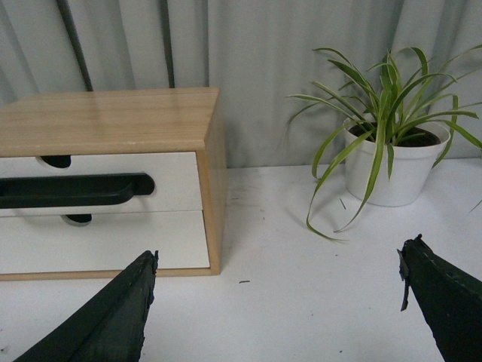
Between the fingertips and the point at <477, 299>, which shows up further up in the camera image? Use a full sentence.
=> The fingertips are further up in the camera image.
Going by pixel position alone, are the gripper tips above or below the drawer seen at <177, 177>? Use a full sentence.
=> In the 2D image, the gripper tips are below the drawer seen at <177, 177>.
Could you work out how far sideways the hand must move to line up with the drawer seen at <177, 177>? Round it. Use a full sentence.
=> Seen from the wrist camera, the drawer seen at <177, 177> is offset from the fingertips by 0.08 metres left.
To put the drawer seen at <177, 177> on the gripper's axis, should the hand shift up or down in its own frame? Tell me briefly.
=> Go down.
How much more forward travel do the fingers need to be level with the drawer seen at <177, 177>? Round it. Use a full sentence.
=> The along-axis distance from the fingertips to the drawer seen at <177, 177> works out to 0.23 metres.
